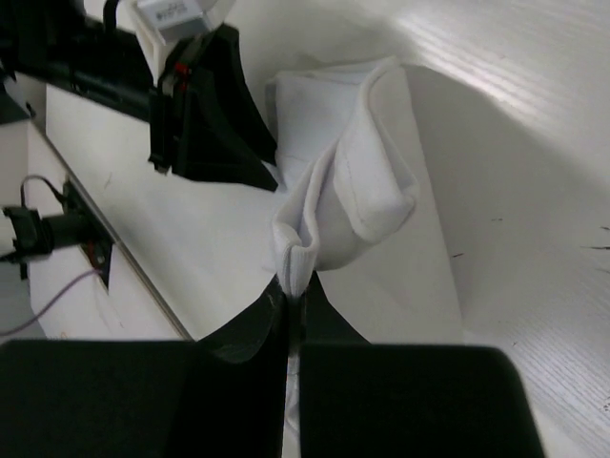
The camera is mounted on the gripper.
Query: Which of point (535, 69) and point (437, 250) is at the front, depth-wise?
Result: Point (535, 69).
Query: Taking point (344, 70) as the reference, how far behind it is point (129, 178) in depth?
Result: 259 millimeters.
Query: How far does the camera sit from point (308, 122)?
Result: 305 millimeters.
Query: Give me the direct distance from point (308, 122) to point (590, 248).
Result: 211 millimeters.
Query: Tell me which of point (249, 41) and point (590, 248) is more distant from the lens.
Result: Point (249, 41).
